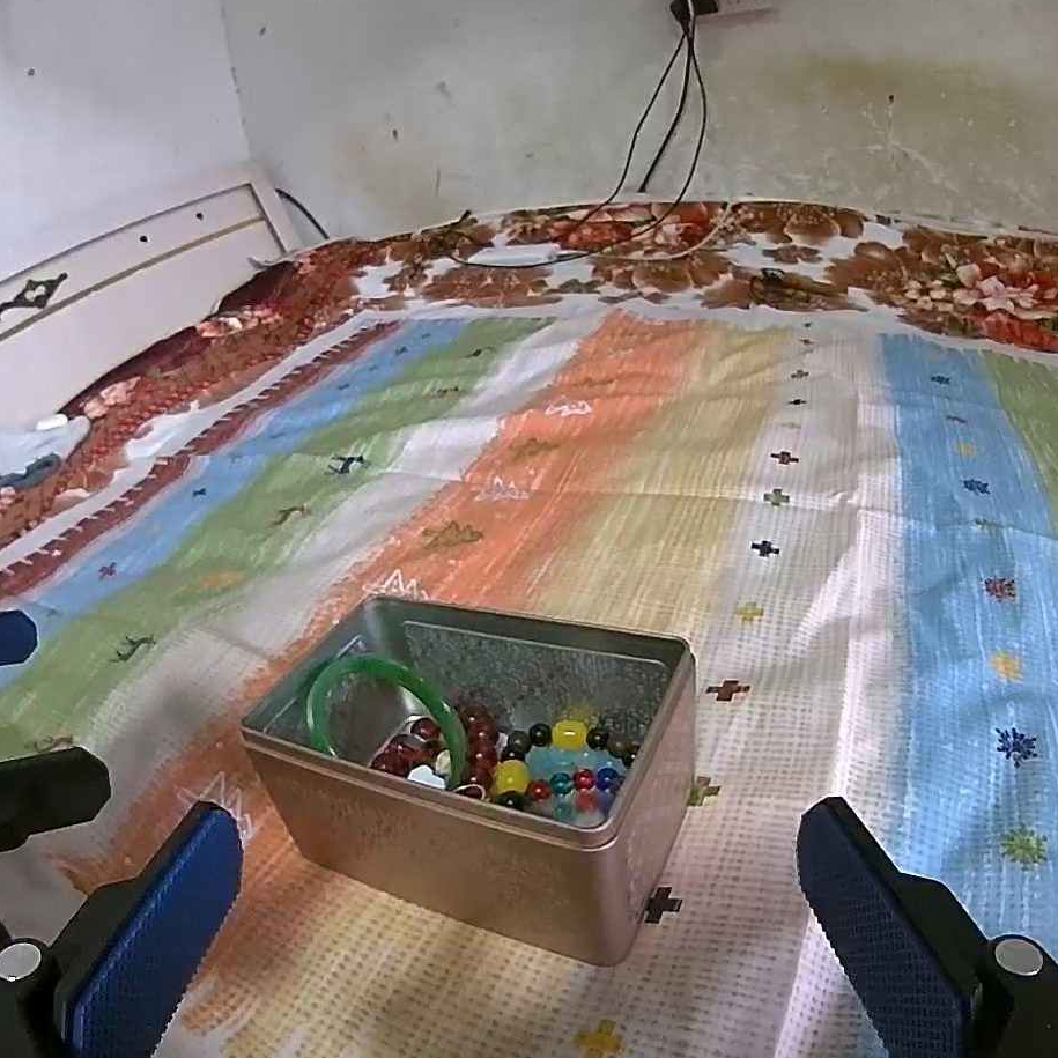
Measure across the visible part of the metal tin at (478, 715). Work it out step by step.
Physical size ≈ 11.4 cm
Opposite edges: (421, 904), (510, 614)
Size in pixels = sqrt((510 - 421)^2 + (904 - 614)^2) = 303 px
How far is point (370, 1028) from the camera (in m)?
0.203
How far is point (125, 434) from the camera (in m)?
0.742
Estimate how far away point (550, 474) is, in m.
0.506
